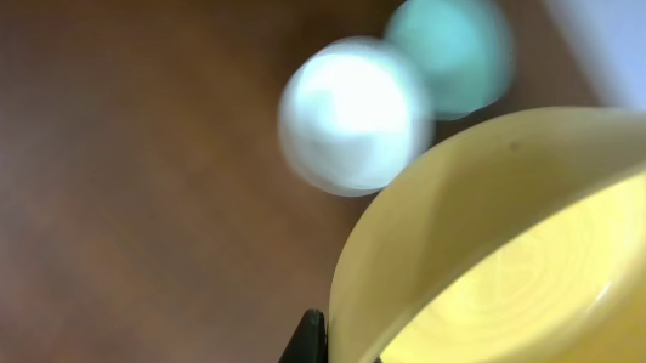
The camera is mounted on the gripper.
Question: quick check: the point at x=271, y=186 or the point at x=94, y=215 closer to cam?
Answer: The point at x=94, y=215 is closer.

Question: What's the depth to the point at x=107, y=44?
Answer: The depth is 0.297 m.

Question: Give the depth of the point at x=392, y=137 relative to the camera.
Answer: Approximately 0.359 m.

